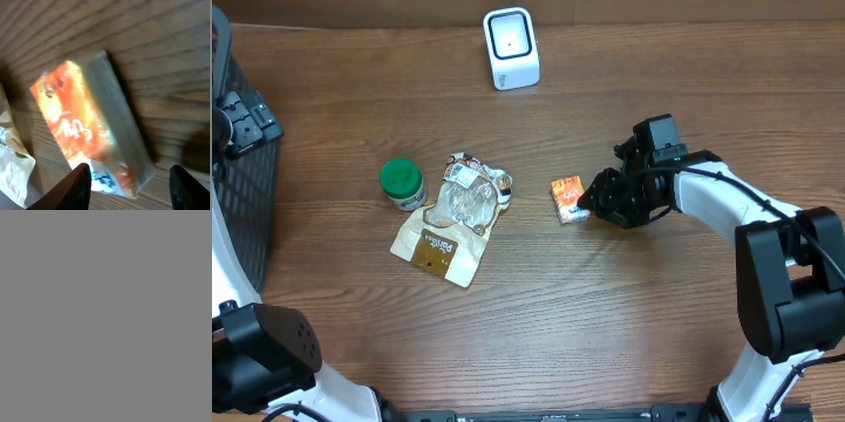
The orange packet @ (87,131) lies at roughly 99 millimeters from the camera.
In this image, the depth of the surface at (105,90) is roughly 95 millimeters.
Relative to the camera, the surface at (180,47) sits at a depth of 75 millimeters.
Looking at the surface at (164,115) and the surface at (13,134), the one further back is the surface at (13,134).
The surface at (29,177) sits 288 millimeters from the camera.
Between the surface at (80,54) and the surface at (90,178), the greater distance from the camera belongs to the surface at (80,54).
